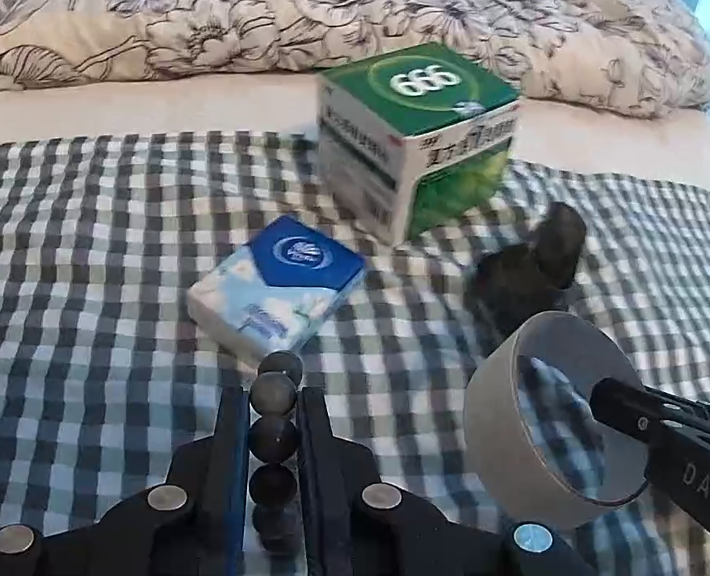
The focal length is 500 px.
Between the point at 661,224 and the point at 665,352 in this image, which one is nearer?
the point at 665,352

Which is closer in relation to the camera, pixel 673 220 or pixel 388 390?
pixel 388 390

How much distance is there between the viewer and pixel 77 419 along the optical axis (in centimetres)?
17.2

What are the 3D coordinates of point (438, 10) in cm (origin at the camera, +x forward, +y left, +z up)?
(38.7, -8.2, 24.1)

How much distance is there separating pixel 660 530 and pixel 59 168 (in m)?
0.394

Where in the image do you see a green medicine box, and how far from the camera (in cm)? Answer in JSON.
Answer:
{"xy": [416, 135], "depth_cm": 21.6}

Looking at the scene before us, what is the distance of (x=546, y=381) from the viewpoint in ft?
0.769

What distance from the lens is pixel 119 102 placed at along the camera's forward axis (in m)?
0.335

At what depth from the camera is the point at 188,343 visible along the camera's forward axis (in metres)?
0.209

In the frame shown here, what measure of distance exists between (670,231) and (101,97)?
1.542 feet

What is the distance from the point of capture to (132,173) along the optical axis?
26.7cm

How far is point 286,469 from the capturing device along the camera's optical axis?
0.358 feet

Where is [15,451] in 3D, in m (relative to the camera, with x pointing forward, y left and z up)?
(0.154, 0.130, -0.066)

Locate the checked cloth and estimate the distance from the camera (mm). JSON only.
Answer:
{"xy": [94, 240], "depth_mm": 233}

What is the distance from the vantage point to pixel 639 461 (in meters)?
0.180

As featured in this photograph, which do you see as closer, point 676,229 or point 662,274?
point 662,274

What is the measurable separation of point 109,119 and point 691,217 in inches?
19.12

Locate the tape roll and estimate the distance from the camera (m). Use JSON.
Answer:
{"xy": [497, 426], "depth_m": 0.163}

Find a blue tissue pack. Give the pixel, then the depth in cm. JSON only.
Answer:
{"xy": [279, 289], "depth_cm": 21.6}

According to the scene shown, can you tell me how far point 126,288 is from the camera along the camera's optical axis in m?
0.221

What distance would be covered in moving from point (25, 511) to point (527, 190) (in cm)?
33.0
